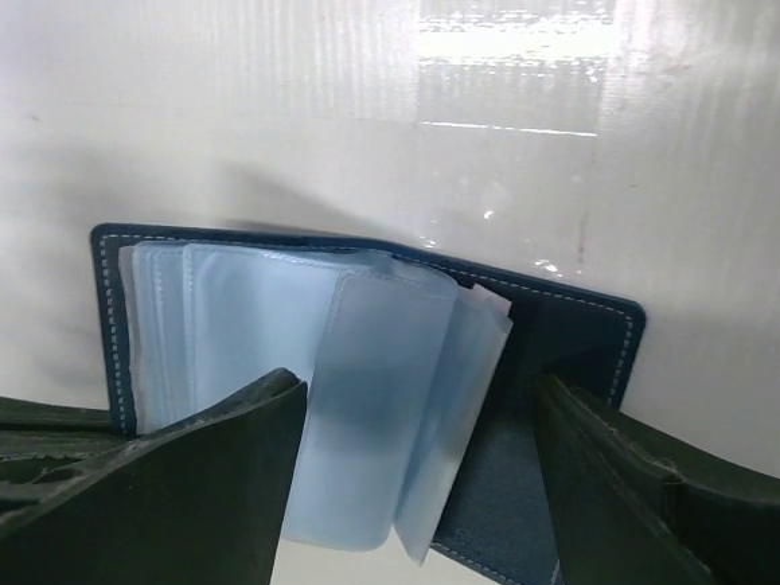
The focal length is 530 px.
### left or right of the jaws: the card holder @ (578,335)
Right

